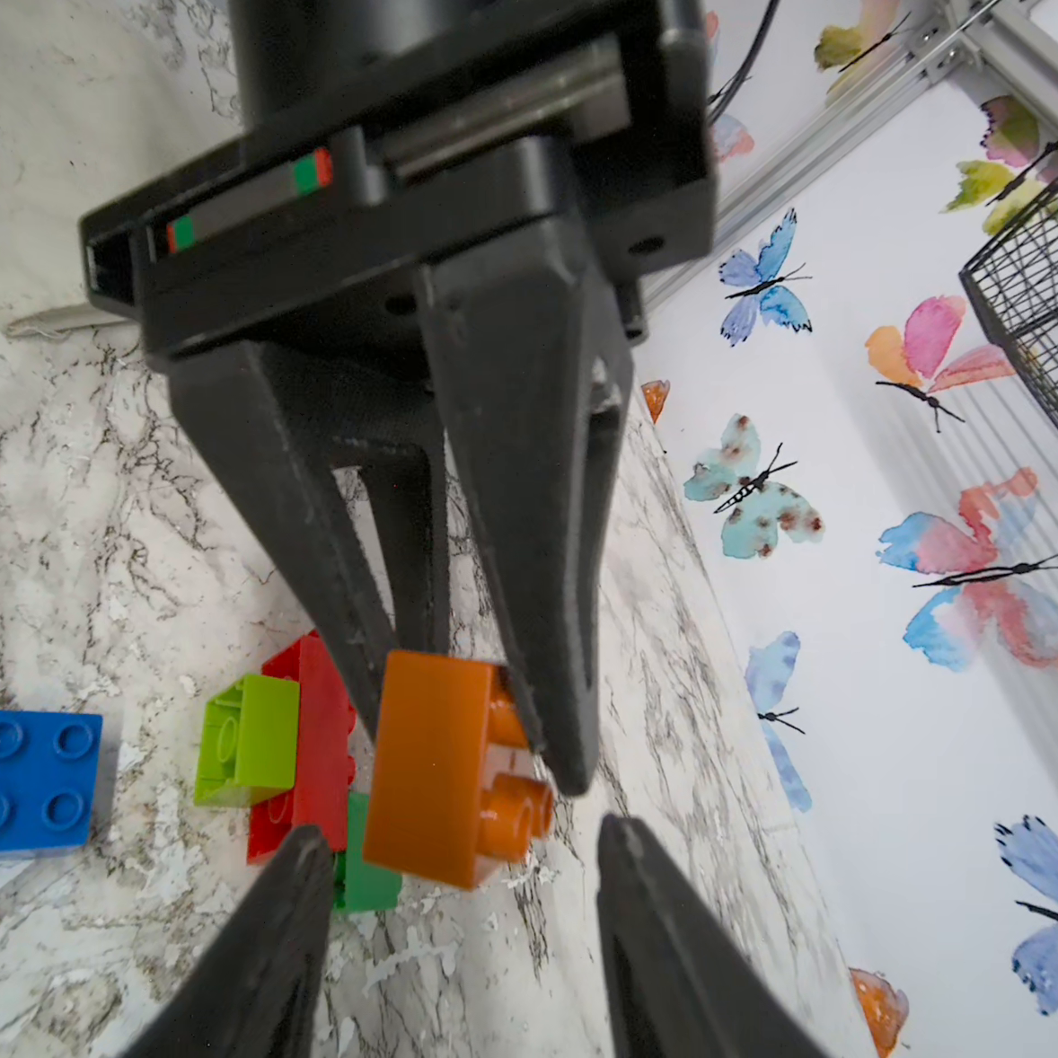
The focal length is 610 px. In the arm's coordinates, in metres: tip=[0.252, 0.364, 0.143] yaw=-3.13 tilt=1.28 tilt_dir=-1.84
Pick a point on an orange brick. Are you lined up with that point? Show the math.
Orange brick: pixel (462, 808)
Spot straight below the gripper: (456, 860)
Gap right in the picture: about -0.009 m
Gap up in the picture: about 0.003 m
Picture right, in the arm's axes = (cos(yaw), sin(yaw)) = (cos(-3.13), sin(-3.13)) = (-1.000, -0.012)
Picture up, in the arm's axes = (-sin(yaw), cos(yaw)) = (0.012, -1.000)
Move = gap right * picture right + gap up * picture up = -0.009 * (-1.000, -0.012) + 0.003 * (0.012, -1.000) = (0.009, -0.003) m
Target = tip + move = (0.252, 0.364) + (0.009, -0.003) = (0.261, 0.361) m
Length of the move = sqrt(0.009^2 + (-0.003)^2) = 0.009 m
Lined up (within 0.02 m)? 0.009 < 0.02, so yes
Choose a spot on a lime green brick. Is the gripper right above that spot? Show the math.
Lime green brick: pixel (247, 753)
Spot straight below the gripper: (456, 860)
Gap right in the picture: about 0.004 m
Gap up in the picture: about 0.043 m
Picture right, in the arm's axes = (cos(yaw), sin(yaw)) = (cos(-3.13), sin(-3.13)) = (-1.000, -0.012)
Picture up, in the arm's axes = (-sin(yaw), cos(yaw)) = (0.012, -1.000)
Move = gap right * picture right + gap up * picture up = 0.004 * (-1.000, -0.012) + 0.043 * (0.012, -1.000) = (-0.003, -0.043) m
Target = tip + move = (0.252, 0.364) + (-0.003, -0.043) = (0.249, 0.321) m
Length of the move = sqrt((-0.003)^2 + (-0.043)^2) = 0.043 m
Lined up (within 0.02 m)? 0.043 >= 0.02, so no
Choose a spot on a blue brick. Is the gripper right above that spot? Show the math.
Blue brick: pixel (20, 797)
Spot straight below the gripper: (456, 860)
Gap right in the picture: about -0.045 m
Gap up in the picture: about 0.025 m
Picture right, in the arm's axes = (cos(yaw), sin(yaw)) = (cos(-3.13), sin(-3.13)) = (-1.000, -0.012)
Picture up, in the arm's axes = (-sin(yaw), cos(yaw)) = (0.012, -1.000)
Move = gap right * picture right + gap up * picture up = -0.045 * (-1.000, -0.012) + 0.025 * (0.012, -1.000) = (0.045, -0.024) m
Target = tip + move = (0.252, 0.364) + (0.045, -0.024) = (0.297, 0.340) m
Length of the move = sqrt(0.045^2 + (-0.024)^2) = 0.051 m
Lined up (within 0.02 m)? 0.051 >= 0.02, so no
